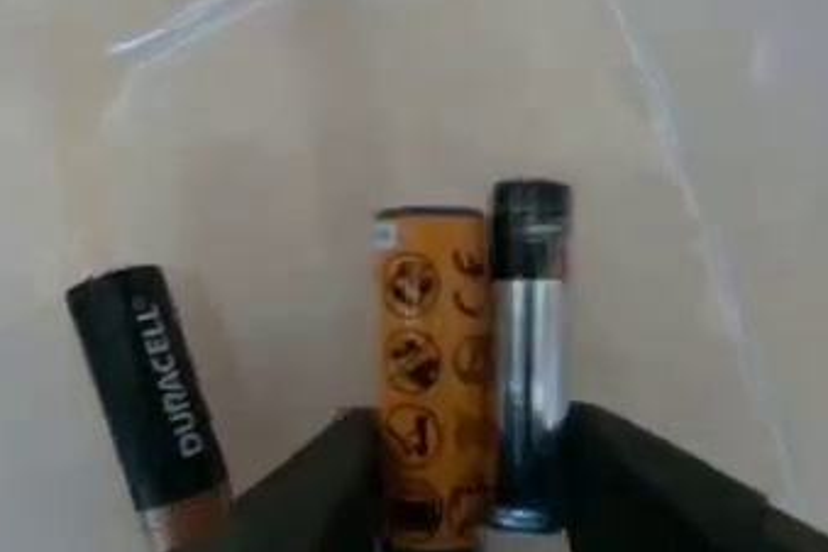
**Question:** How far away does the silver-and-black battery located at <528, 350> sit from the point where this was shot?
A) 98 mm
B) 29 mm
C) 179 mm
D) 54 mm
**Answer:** A

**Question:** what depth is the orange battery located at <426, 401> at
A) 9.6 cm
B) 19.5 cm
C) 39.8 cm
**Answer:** A

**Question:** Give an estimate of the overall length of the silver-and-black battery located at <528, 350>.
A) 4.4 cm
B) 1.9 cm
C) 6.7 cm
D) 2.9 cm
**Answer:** A

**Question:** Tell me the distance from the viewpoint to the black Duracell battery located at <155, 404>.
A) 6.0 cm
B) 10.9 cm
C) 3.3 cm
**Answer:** B

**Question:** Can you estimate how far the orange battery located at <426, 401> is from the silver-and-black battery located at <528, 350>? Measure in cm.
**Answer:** 1.4 cm

